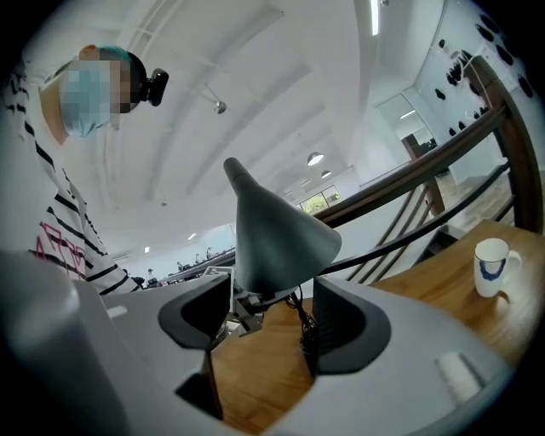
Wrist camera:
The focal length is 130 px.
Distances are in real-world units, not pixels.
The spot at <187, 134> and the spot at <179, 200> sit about 289 cm from each other.
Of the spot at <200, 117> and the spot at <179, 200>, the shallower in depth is the spot at <200, 117>.
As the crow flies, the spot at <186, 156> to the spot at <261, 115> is 254 cm.
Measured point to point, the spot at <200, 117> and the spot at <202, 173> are 219 cm apart.
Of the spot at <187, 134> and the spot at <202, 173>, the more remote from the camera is the spot at <202, 173>.
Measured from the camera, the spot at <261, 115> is 322 cm away.
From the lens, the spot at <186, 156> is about 330 cm away.
